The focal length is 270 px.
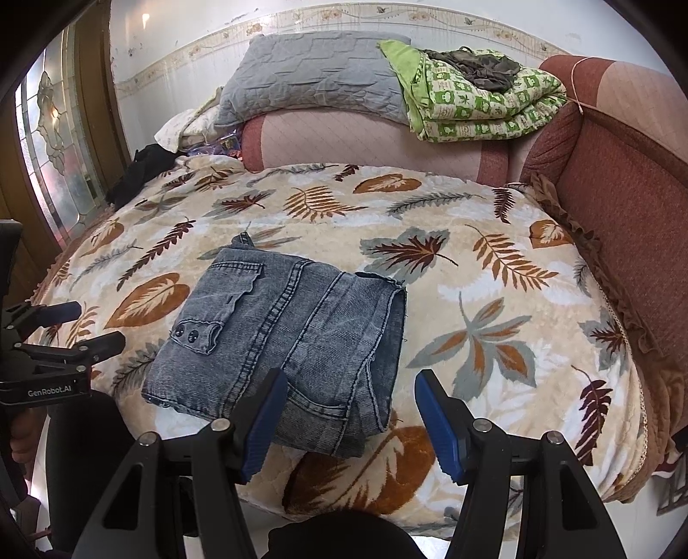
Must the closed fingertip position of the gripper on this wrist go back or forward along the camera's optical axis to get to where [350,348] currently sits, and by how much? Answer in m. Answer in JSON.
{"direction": "forward", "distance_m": 0.104}

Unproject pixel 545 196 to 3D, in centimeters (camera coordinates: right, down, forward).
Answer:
(49.1, -26.8, 48.2)

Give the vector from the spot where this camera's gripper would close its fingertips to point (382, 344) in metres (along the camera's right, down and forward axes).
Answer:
(0.032, 0.003, 0.123)

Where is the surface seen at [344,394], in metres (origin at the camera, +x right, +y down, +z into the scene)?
(-0.003, 0.073, 0.205)

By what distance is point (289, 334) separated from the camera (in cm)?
23.7

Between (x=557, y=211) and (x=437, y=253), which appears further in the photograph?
(x=557, y=211)

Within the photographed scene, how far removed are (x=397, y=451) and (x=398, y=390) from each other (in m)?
0.061

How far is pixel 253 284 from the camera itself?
0.883 ft

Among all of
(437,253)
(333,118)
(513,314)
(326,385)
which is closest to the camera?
(326,385)

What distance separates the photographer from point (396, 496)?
18.4 cm

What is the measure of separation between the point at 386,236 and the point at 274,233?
0.632ft

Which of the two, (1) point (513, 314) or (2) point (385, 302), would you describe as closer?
(2) point (385, 302)

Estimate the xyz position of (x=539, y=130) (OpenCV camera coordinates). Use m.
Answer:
(0.521, -0.473, 0.461)

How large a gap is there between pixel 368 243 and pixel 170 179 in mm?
747

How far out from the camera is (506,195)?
1.843 feet

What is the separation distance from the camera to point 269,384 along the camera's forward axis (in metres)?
0.104

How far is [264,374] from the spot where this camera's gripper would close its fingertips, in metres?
0.114

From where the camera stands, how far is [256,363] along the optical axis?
216mm

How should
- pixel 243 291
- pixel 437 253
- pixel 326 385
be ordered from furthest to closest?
pixel 437 253 > pixel 243 291 > pixel 326 385

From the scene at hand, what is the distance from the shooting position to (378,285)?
28.1 centimetres

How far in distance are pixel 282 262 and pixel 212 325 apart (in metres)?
0.103

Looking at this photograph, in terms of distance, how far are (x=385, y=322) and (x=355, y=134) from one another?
587mm

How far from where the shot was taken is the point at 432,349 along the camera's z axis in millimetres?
273

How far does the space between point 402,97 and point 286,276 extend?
0.573m

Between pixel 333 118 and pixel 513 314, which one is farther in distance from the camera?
pixel 333 118

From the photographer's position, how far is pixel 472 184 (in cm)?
59.5

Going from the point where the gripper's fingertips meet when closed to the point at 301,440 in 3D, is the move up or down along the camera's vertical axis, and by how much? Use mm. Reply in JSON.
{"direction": "down", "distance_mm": 67}
